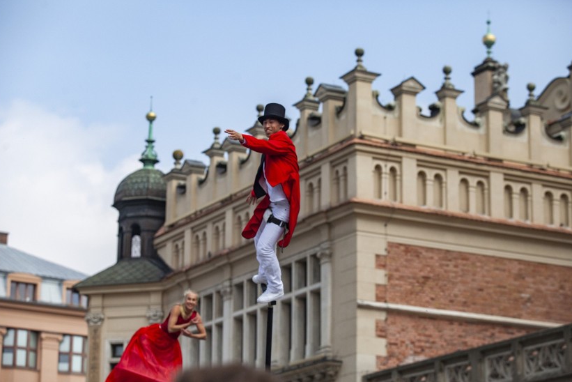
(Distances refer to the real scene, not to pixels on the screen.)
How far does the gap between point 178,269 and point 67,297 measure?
89.2ft

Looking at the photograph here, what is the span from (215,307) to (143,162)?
27.7ft

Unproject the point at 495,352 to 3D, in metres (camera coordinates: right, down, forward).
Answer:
(3.60, 2.77, 23.56)

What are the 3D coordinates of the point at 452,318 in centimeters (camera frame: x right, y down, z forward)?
(358, 274, 2951)

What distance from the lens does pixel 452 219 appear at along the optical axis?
3031 centimetres

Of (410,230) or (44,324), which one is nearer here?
(410,230)

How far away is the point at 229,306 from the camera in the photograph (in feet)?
114

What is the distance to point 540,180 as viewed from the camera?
105 ft

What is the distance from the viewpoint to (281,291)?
1037cm

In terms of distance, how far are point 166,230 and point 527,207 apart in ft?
38.9

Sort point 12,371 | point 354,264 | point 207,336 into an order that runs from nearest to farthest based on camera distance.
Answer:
point 354,264, point 207,336, point 12,371

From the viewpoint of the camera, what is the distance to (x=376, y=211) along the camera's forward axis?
2964 centimetres

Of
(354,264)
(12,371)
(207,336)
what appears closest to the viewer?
(354,264)

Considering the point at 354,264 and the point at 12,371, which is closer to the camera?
the point at 354,264

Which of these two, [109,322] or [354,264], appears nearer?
[354,264]

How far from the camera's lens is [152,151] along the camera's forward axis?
42.8 metres

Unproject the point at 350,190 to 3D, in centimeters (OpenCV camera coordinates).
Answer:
(141, -1, 2989)

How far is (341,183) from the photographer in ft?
100

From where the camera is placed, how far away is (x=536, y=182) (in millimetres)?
31874

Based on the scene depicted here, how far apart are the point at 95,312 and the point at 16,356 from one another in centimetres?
2174

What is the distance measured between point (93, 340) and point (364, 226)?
1238cm

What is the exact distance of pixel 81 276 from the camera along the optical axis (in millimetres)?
65876

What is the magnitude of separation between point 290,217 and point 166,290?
93.1 ft
